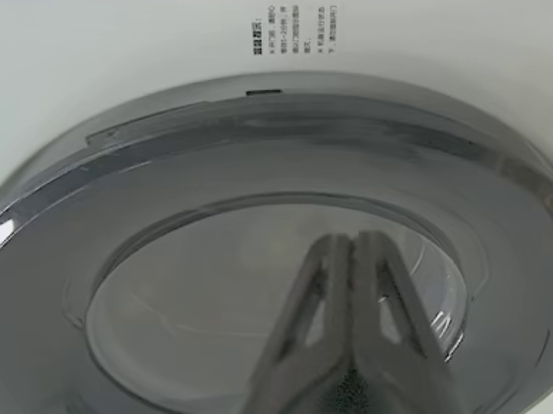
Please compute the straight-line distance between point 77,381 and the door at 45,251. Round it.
0.18 m.
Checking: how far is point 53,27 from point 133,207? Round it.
0.12 m.
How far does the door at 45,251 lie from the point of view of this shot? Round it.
0.45 m.
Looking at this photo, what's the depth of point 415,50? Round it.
0.39 m.
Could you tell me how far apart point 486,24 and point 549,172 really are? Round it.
0.11 m.
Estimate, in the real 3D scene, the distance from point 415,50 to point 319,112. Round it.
0.07 m.
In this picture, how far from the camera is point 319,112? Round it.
0.37 m.
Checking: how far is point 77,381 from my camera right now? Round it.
0.59 m.
